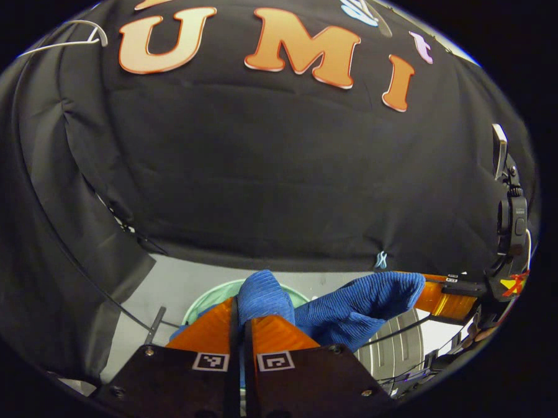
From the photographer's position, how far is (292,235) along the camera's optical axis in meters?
0.940

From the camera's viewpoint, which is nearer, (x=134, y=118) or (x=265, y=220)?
(x=134, y=118)

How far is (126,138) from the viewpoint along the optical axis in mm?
529

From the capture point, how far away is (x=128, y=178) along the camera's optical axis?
0.639m

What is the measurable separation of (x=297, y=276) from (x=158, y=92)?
1.157 metres

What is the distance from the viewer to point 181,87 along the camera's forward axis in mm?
459

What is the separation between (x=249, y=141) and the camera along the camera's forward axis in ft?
2.069

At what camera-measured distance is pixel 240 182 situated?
28.71 inches

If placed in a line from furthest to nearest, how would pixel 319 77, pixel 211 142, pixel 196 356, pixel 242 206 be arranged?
pixel 242 206
pixel 211 142
pixel 319 77
pixel 196 356

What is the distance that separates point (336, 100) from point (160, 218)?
901 mm

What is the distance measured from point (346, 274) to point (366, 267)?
0.504 ft

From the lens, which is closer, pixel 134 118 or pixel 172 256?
pixel 134 118

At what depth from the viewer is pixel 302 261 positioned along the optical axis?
1.072 m

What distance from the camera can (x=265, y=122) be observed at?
59.4 cm

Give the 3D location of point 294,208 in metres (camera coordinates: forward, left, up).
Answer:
(0.831, -0.066, 0.004)

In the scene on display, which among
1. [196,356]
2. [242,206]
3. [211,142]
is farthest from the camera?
[242,206]

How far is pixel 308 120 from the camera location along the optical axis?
590mm

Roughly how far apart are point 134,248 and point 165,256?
0.201 m

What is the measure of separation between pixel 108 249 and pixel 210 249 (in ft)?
1.722

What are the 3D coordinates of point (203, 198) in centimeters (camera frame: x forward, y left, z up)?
(75.5, 30.0, 5.1)

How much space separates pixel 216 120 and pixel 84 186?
2.037ft

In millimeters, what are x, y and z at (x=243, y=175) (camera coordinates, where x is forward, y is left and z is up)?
(714, 128, 143)

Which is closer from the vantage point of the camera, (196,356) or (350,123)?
(196,356)
